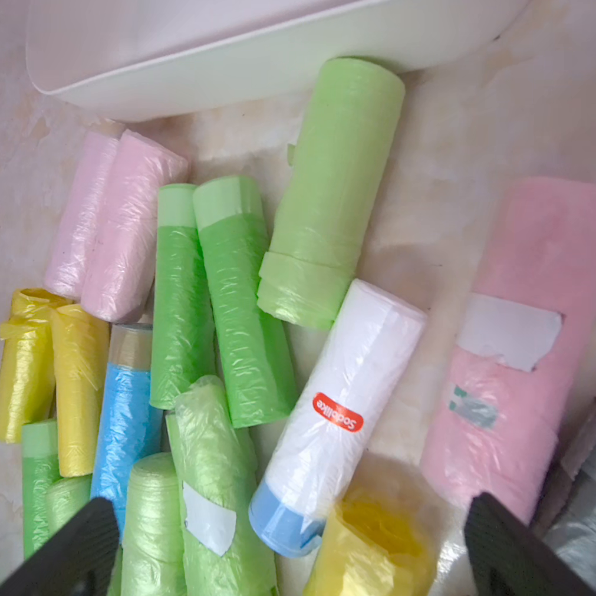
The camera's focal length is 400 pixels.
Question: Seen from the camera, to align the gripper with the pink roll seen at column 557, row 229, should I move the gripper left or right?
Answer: right

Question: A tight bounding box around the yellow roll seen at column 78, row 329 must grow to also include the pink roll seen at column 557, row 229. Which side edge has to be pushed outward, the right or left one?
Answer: right

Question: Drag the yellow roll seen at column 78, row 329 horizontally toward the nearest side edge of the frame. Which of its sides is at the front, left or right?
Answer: left

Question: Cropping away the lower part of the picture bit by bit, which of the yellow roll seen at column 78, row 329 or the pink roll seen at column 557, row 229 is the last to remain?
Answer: the pink roll

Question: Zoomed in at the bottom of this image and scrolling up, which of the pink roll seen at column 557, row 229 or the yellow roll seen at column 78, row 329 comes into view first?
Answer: the yellow roll

